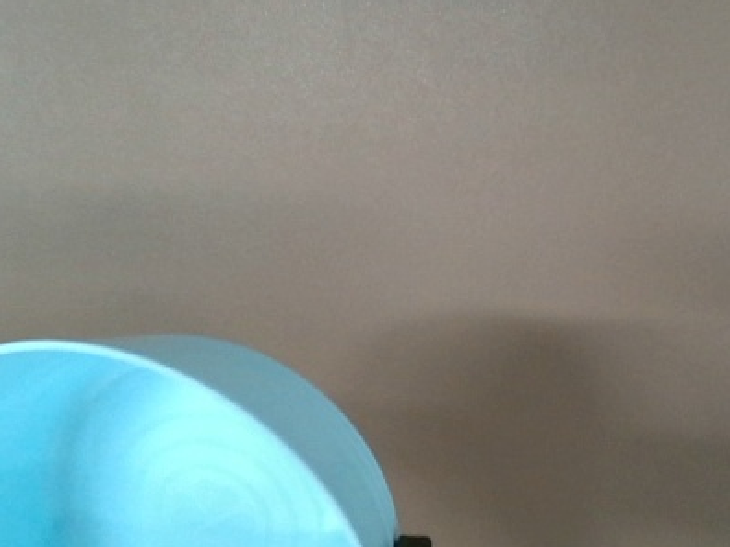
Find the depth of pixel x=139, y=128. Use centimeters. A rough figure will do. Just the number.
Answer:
31
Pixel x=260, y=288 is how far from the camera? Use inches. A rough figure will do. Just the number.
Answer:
12
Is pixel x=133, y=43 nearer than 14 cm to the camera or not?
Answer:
No
